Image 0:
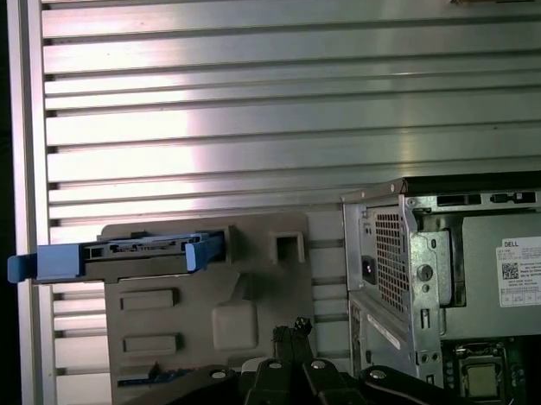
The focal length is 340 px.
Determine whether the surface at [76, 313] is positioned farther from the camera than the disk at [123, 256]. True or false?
true

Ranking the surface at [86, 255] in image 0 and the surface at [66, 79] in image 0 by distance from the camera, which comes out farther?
surface at [66, 79] in image 0

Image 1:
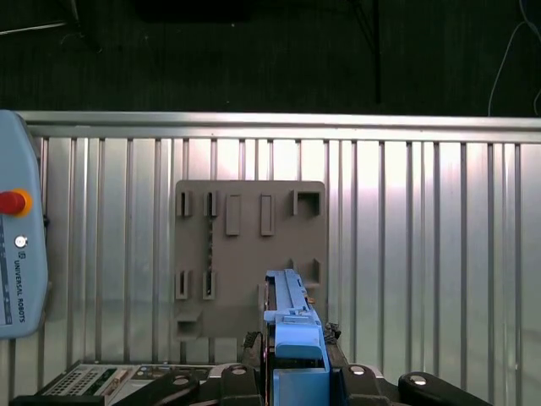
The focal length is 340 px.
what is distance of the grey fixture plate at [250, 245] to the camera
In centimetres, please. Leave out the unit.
45.8

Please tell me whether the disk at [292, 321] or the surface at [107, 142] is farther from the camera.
surface at [107, 142]

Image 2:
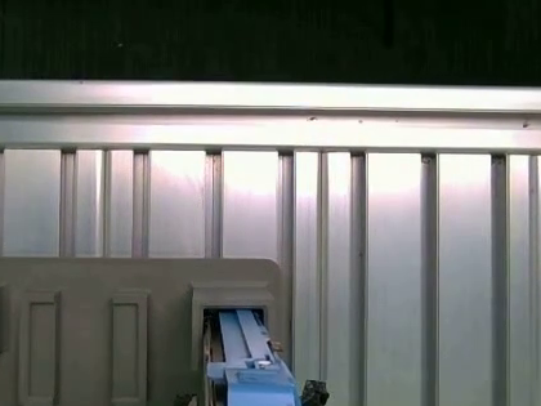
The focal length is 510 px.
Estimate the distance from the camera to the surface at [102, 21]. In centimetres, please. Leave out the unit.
104.1

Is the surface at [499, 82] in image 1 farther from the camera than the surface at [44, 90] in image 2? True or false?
true

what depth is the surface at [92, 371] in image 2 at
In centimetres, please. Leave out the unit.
25.9

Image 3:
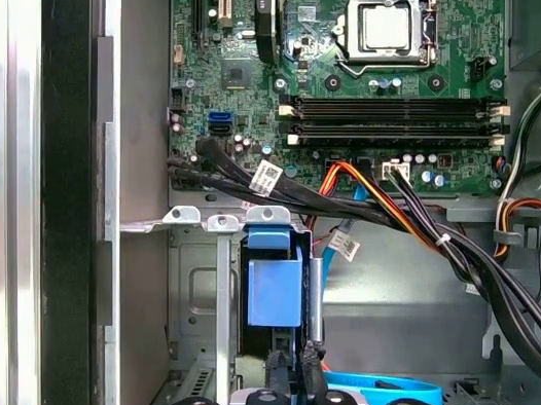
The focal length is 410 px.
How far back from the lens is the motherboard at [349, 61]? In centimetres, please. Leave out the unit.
29.7

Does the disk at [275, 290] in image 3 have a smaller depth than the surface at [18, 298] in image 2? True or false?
true

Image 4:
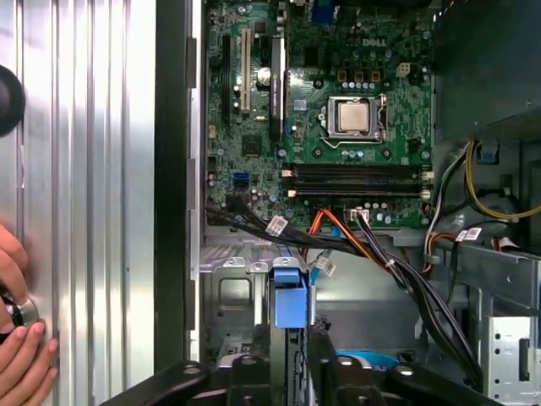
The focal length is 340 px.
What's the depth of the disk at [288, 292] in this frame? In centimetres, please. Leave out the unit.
22.2

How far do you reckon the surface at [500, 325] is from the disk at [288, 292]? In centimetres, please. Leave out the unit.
14.2

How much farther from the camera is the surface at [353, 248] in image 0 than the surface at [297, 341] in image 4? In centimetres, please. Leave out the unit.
12.7

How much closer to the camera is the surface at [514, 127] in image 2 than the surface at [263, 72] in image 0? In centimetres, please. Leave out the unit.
7.3

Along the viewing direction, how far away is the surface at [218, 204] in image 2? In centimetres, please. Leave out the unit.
27.9

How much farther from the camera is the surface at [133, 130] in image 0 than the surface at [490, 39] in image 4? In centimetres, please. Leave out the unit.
9.0

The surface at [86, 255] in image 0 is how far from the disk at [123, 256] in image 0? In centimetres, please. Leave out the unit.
2.4

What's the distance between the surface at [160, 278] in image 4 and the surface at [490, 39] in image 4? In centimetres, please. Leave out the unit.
32.4

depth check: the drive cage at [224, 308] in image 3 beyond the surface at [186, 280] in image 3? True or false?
false

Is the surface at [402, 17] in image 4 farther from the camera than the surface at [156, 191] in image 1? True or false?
false

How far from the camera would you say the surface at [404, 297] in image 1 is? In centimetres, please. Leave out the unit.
47.1

